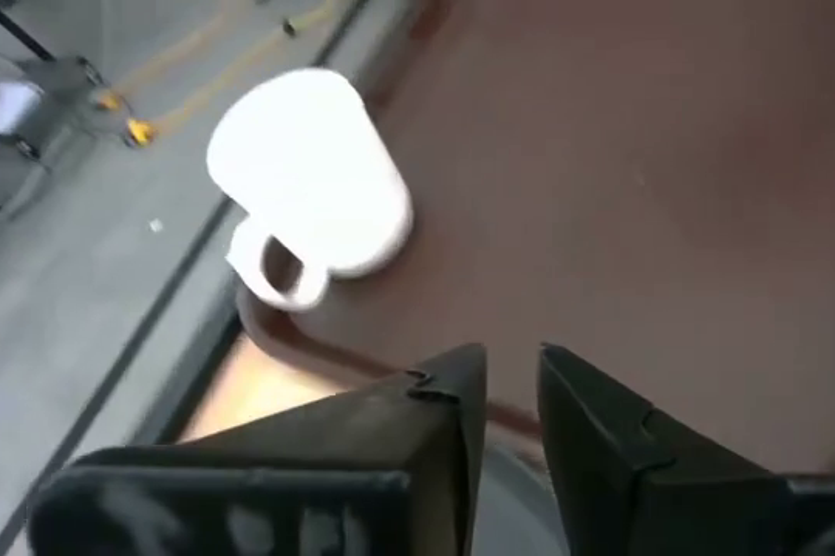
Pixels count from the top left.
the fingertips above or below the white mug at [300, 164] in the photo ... below
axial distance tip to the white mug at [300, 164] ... 15.1 cm
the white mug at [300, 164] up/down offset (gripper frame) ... up: 2.7 cm
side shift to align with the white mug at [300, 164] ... left: 8.4 cm
